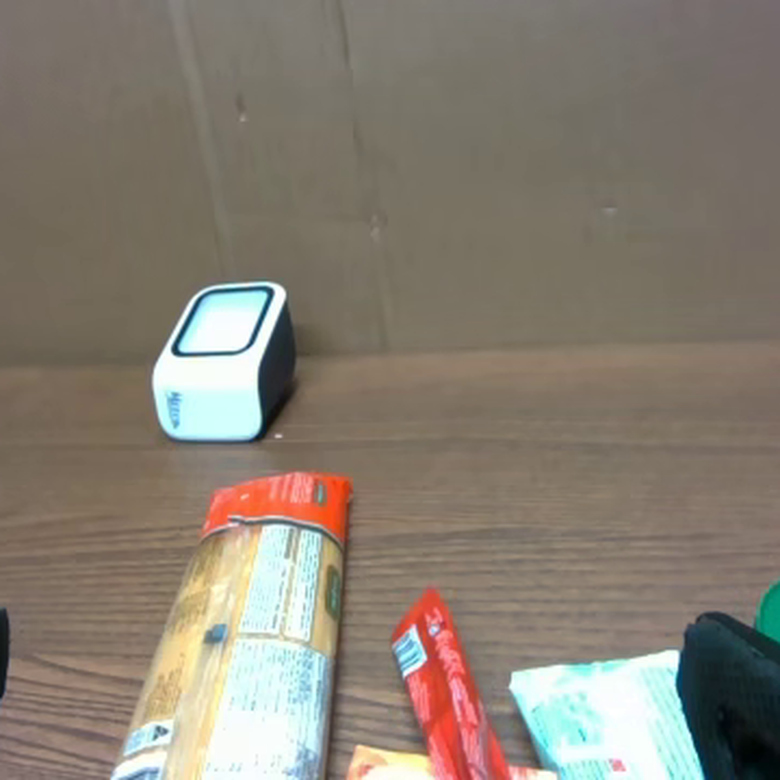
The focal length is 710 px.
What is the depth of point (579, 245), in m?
0.57
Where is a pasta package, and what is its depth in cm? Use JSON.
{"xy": [230, 718], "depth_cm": 26.8}
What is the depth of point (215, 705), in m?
0.27
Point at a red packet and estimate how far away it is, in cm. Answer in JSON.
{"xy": [462, 739], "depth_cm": 24.7}
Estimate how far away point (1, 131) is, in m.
0.67
